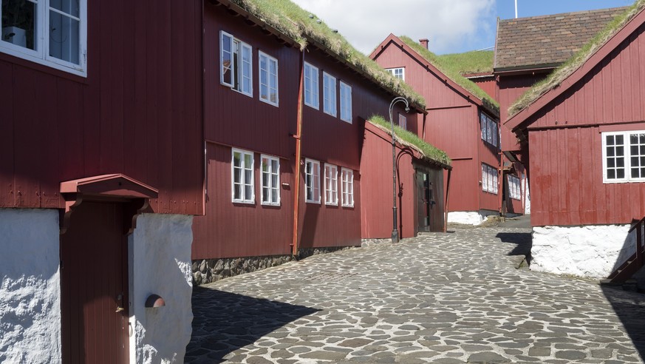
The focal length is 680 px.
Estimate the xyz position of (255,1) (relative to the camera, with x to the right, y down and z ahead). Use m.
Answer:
(-1.57, -4.21, 16.00)

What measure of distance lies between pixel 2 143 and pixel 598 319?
8.64 meters

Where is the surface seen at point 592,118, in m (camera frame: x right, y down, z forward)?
(6.05, -1.41, 15.32)

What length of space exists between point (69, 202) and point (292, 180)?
11.9 metres

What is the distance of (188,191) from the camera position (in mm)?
7961

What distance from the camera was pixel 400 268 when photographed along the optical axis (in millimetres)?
16234

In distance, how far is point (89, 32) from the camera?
6.39 metres

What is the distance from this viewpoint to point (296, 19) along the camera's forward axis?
18547 mm

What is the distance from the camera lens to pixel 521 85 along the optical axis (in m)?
21.0

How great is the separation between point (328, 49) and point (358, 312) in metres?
10.3

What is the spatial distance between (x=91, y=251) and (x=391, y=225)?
16.5m

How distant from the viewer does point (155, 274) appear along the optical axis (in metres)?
7.39

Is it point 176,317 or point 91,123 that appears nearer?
point 91,123

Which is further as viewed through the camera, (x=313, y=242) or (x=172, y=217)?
(x=313, y=242)

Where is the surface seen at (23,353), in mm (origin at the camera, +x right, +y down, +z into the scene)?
(-2390, 1366, 5465)

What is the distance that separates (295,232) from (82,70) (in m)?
11.8

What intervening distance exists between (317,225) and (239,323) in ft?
29.4

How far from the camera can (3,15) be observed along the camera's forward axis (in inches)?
214

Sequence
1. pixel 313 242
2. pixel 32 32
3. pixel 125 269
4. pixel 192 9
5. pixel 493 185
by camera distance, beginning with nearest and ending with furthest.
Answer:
pixel 32 32
pixel 125 269
pixel 192 9
pixel 313 242
pixel 493 185

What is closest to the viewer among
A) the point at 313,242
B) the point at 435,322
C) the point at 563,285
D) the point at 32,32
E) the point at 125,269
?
the point at 32,32

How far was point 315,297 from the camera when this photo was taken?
12.7 m

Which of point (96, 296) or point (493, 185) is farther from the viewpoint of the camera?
point (493, 185)

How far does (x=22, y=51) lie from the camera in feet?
18.2
